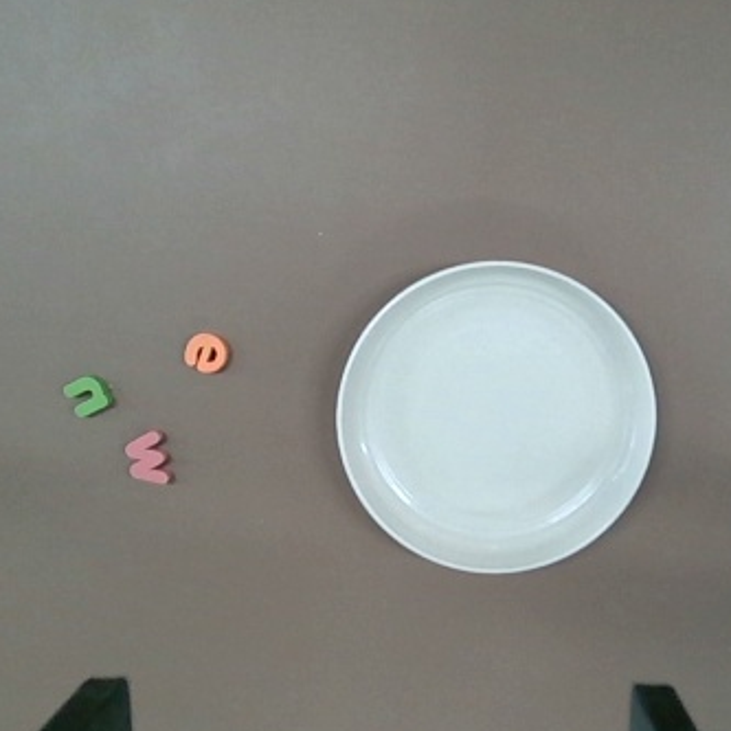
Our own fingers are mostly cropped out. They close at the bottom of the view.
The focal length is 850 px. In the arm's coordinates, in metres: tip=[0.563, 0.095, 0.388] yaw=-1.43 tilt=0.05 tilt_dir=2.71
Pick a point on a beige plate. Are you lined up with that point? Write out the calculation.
Beige plate: pixel (495, 415)
Going straight down, the gripper lands at: (436, 394)
Offset right in the picture ≈ 0.037 m
Offset up in the picture ≈ -0.014 m
Picture right, in the arm's axes = (cos(yaw), sin(yaw)) = (cos(-1.43), sin(-1.43)) = (0.140, -0.990)
Picture up, in the arm's axes = (-sin(yaw), cos(yaw)) = (0.990, 0.140)
Move = offset right * picture right + offset up * picture up = 0.037 * (0.140, -0.990) + (-0.014) * (0.990, 0.140) = (-0.009, -0.039) m
Target = tip + move = (0.563, 0.095) + (-0.009, -0.039) = (0.554, 0.056) m
Distance to move = sqrt((-0.009)^2 + (-0.039)^2) = 0.040 m
Lined up (within 0.02 m)? 0.040 >= 0.02, so no
